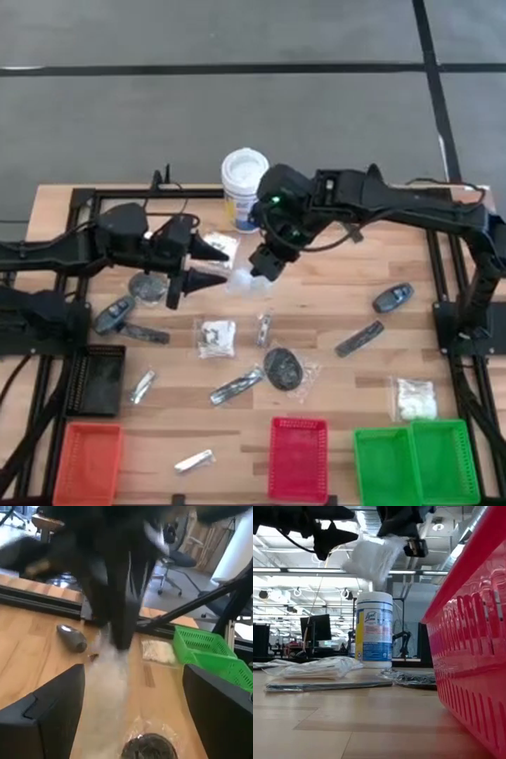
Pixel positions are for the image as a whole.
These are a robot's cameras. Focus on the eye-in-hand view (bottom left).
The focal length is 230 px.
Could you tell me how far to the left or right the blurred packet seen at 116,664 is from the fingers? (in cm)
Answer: 1cm left
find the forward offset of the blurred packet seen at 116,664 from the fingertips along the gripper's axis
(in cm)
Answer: 4cm
